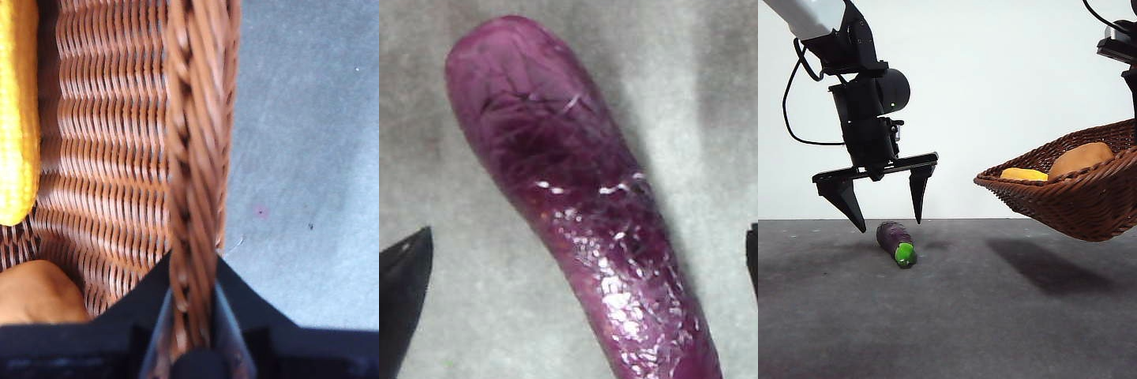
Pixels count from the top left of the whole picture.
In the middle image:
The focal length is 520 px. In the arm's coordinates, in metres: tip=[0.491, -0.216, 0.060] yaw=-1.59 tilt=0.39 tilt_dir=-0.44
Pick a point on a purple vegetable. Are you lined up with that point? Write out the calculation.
Purple vegetable: at (576, 207)
Going straight down, the gripper lands at: (584, 236)
Offset right in the image ~ -0.002 m
Offset up in the image ~ 0.008 m
Image right, in the arm's axes = (cos(yaw), sin(yaw)) = (cos(-1.59), sin(-1.59)) = (-0.019, -1.000)
Image up, in the arm's axes = (-sin(yaw), cos(yaw)) = (1.000, -0.019)
Move = offset right * image right + offset up * image up = -0.002 * (-0.019, -1.000) + 0.008 * (1.000, -0.019) = (0.008, 0.002) m
Goal = tip + move = (0.491, -0.216) + (0.008, 0.002) = (0.499, -0.214) m
Distance to move = sqrt(0.008**2 + 0.002**2) = 0.008 m
Lined up (within 0.02 m)? 0.008 < 0.02, so yes
